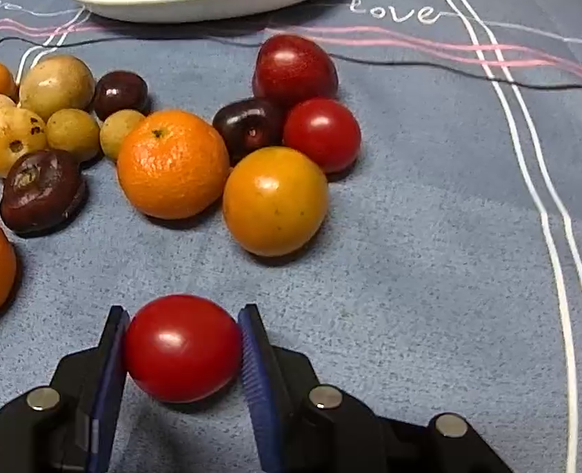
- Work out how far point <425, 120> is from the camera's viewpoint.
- ~7.9 in.
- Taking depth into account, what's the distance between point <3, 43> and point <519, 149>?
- ~14.3 in.
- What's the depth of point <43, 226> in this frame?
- ~6.1 in.
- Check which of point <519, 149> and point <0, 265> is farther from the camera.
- Point <519, 149>.
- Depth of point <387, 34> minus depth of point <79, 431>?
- ~7.1 in.
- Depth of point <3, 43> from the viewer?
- ~9.9 in.
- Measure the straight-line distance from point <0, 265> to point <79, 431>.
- ~3.8 in.
